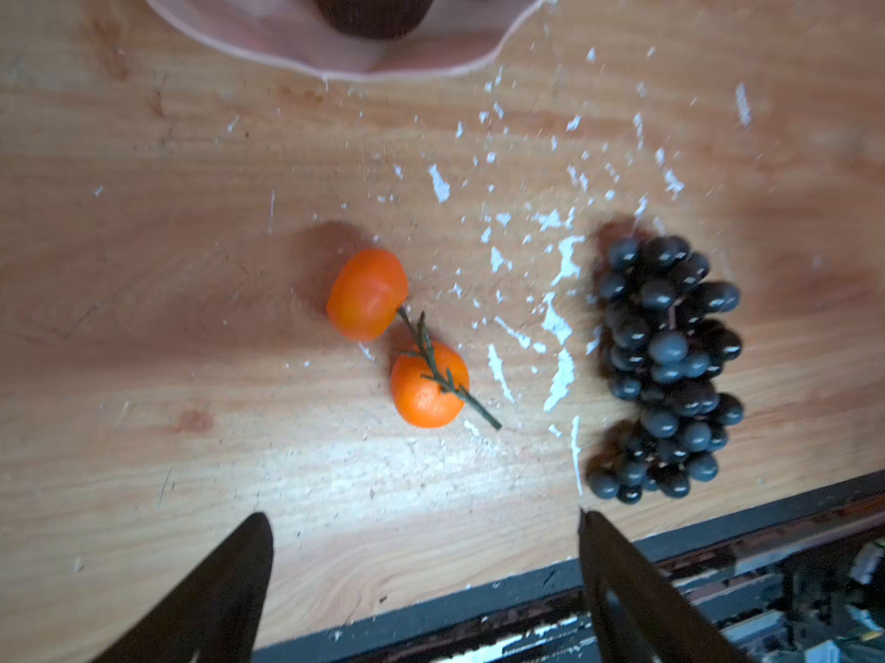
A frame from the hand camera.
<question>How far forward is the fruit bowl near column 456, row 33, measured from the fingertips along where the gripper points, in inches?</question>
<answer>Estimated 5.8 inches.</answer>
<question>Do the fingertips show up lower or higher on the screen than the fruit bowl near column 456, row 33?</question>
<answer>The fingertips are lower in the photo.</answer>
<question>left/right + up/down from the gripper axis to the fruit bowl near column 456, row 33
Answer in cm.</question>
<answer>Go 1.7 centimeters to the right and 12.2 centimeters up.</answer>
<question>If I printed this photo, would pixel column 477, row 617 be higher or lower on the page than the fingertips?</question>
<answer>Pixel column 477, row 617 is lower in the photo.</answer>
